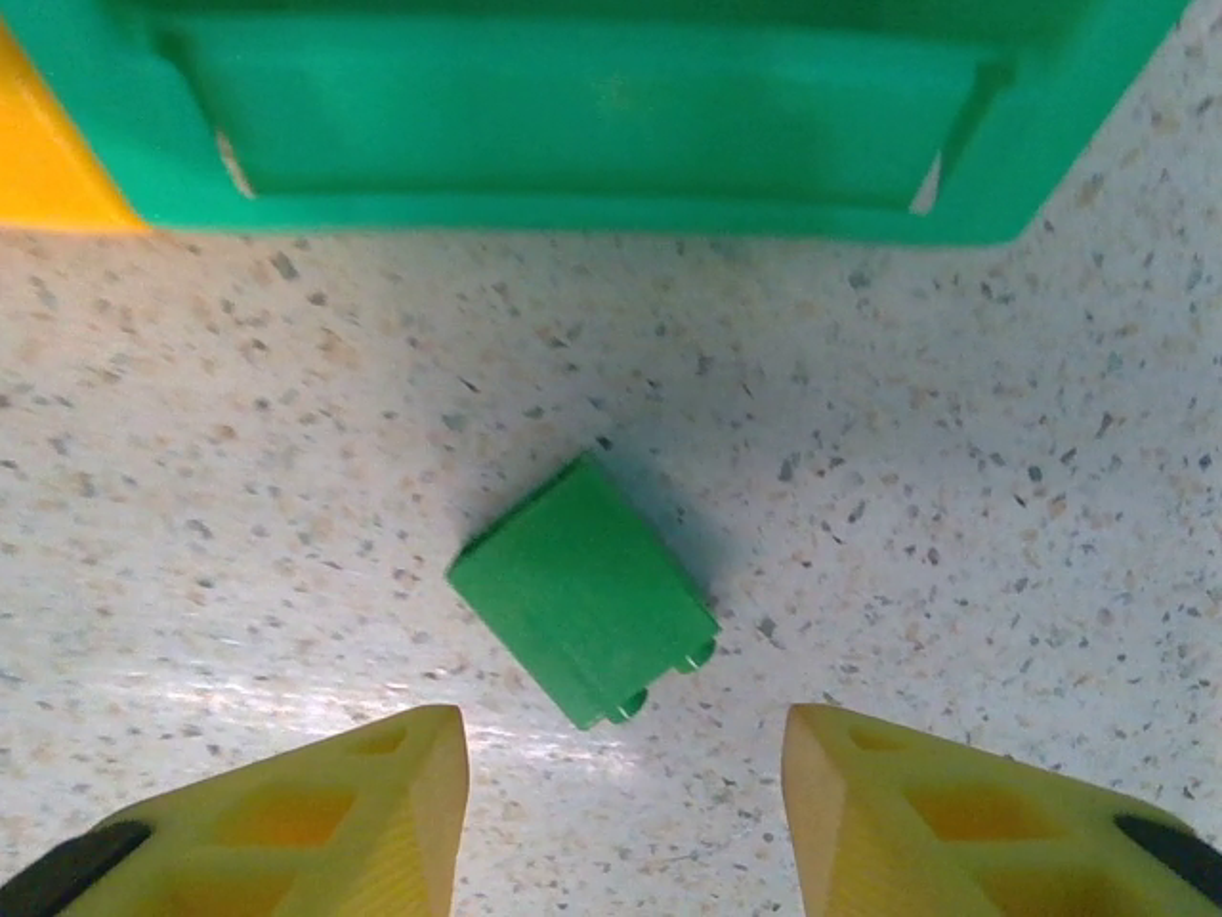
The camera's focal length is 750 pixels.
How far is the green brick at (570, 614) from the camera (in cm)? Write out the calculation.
True size ≈ 3.3 cm
Opposite edges: (515, 660), (661, 540)
Size in pixels = sqrt((661 - 515)^2 + (660 - 540)^2) = 189 px
Depth = focal length * true size / size in pixels = 750 * 3.3 / 189 = 13.1 cm
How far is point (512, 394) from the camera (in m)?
0.137
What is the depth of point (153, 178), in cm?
9.1
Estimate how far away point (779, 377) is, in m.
0.137
